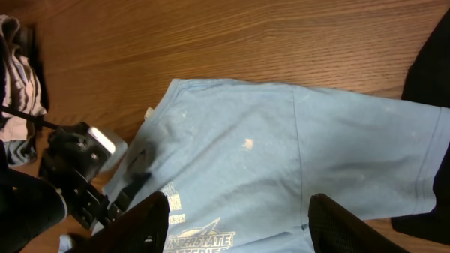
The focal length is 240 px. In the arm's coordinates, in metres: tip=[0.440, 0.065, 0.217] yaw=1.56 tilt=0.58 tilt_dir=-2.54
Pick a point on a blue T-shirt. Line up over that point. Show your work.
Blue T-shirt: at (245, 146)
Spot straight below the gripper: (301, 150)
Error right in the picture ≈ -0.074 m
Error up in the picture ≈ 0.003 m
Picture right, in the arm's axes = (cos(yaw), sin(yaw)) = (cos(1.56), sin(1.56)) = (0.011, 1.000)
Picture up, in the arm's axes = (-sin(yaw), cos(yaw)) = (-1.000, 0.011)
Move = error right × picture right + error up × picture up = -0.074 × (0.011, 1.000) + 0.003 × (-1.000, 0.011) = (-0.004, -0.074) m
Goal = tip + move = (0.440, 0.065) + (-0.004, -0.074) = (0.436, -0.009) m
Length of the move = √((-0.004)² + (-0.074)²) = 0.074 m
Lined up already (within 0.02 m)? 0.074 ≥ 0.02, so no
